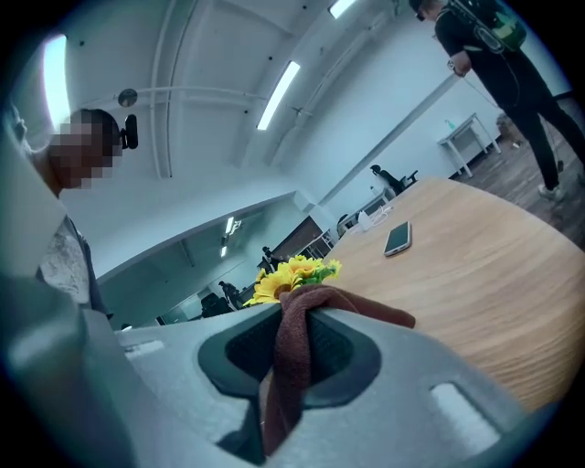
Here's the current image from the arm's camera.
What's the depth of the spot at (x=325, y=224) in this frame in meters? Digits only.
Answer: 3.72
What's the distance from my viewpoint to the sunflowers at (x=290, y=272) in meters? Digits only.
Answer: 0.23
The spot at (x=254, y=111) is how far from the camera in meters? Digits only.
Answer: 2.01
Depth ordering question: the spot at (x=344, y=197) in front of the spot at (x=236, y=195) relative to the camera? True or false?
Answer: false
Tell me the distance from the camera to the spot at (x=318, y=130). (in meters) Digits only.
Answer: 2.69
